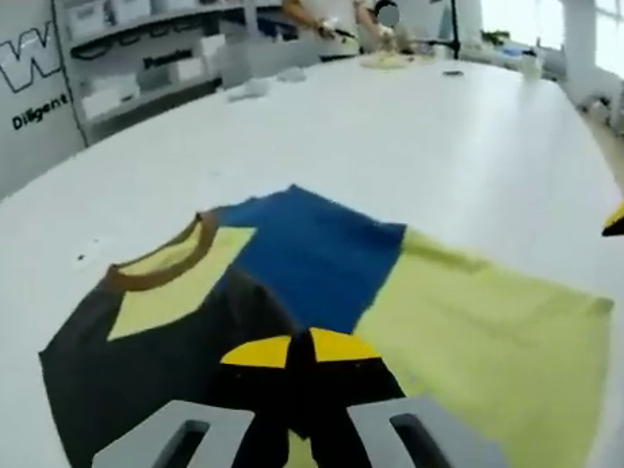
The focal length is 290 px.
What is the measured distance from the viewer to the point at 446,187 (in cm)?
32.0

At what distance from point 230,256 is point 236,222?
0.161 ft

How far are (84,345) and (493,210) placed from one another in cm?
42.5

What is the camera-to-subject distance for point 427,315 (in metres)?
0.194

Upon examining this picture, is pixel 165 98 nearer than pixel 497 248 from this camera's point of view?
No

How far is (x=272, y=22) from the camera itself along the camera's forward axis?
257.3cm

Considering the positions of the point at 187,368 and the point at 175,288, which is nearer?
the point at 187,368

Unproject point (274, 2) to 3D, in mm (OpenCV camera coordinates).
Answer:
(-307, -2012, 1897)

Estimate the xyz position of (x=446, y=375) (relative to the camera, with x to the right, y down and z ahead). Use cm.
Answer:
(8.7, 9.4, 15.6)

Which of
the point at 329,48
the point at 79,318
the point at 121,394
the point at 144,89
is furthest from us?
the point at 144,89

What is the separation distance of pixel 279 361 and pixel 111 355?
179 millimetres

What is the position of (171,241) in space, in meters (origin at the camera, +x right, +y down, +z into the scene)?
(-0.149, 0.011, 0.281)

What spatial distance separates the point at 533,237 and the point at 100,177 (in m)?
0.690

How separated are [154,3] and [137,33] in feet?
1.825

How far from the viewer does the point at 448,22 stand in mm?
1364

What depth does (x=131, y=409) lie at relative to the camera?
14.0cm

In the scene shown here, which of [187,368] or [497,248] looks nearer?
[187,368]

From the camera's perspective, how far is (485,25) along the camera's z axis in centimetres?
328.9

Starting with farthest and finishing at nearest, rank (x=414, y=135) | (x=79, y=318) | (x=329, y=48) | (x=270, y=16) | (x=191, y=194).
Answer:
(x=270, y=16), (x=329, y=48), (x=414, y=135), (x=191, y=194), (x=79, y=318)

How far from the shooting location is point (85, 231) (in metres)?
0.311

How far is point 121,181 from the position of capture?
1.382ft

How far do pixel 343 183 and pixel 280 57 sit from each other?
1102 millimetres

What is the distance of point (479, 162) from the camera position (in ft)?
1.178
